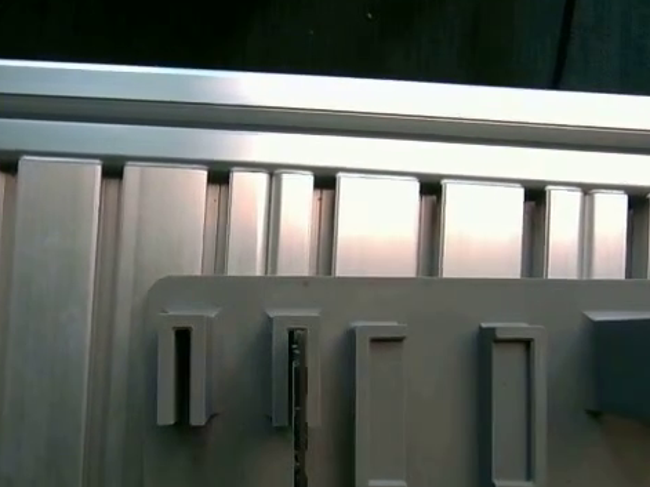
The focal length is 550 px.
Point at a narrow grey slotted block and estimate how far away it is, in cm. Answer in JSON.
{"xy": [642, 360], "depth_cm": 17.1}
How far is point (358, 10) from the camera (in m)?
1.019
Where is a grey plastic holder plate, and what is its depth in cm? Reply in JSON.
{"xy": [471, 478], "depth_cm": 19.4}
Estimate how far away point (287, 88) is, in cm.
20.1
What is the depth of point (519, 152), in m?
0.203
